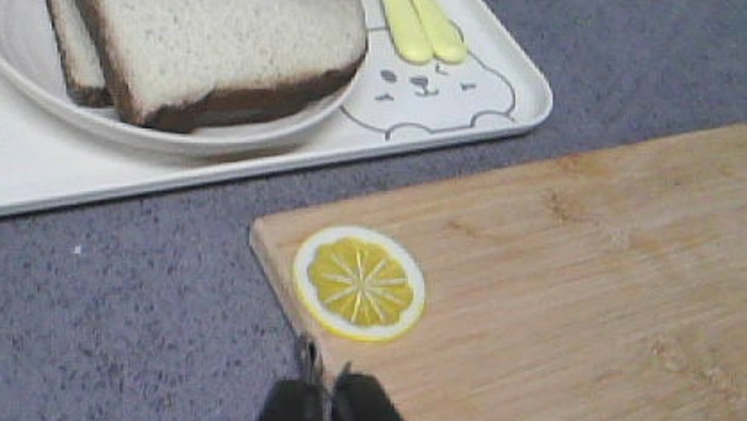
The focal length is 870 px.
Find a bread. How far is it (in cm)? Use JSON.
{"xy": [221, 16], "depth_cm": 40.7}
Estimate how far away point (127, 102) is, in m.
0.371
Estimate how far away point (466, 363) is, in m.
0.355
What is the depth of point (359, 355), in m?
0.343
